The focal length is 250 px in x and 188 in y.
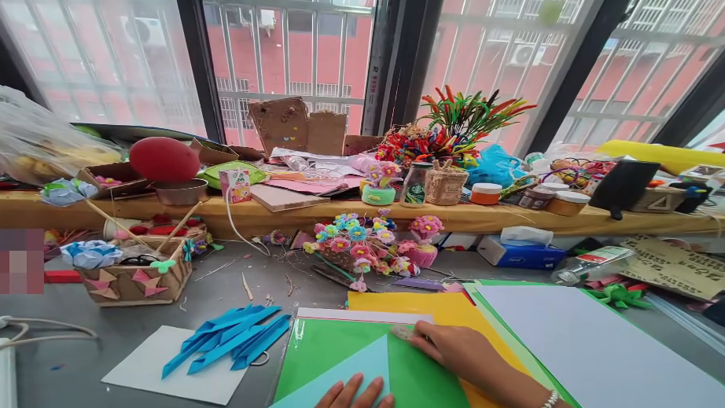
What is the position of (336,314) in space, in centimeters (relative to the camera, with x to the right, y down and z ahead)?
(-4.1, 22.6, 35.8)

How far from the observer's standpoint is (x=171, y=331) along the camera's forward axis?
292mm

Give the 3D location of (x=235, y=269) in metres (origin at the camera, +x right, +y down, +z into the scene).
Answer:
(-0.244, 0.168, 0.445)

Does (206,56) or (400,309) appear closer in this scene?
(400,309)

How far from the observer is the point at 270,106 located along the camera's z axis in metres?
0.985

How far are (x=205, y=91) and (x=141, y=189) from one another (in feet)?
2.112

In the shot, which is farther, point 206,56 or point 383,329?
point 206,56

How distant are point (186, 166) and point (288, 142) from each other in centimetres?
62.2

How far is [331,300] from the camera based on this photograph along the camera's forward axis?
38.8 centimetres

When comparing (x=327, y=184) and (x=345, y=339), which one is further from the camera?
(x=327, y=184)

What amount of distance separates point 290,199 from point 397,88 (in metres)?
0.808

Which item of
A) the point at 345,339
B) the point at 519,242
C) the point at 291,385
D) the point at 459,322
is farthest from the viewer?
the point at 519,242

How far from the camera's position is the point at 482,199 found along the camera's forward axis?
626 millimetres

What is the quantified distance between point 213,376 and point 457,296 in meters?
0.385

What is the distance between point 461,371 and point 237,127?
1.256 metres

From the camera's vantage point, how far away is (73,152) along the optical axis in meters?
0.516

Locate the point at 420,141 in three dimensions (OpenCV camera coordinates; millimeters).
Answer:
(178, -257, 836)

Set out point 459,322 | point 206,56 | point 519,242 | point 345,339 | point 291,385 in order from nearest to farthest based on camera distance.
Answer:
point 291,385
point 345,339
point 459,322
point 519,242
point 206,56

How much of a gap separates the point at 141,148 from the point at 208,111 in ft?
2.117

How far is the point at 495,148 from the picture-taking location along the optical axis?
2.496 ft

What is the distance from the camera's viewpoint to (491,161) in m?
0.743

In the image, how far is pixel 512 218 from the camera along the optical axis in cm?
57.5

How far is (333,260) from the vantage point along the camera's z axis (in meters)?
0.513
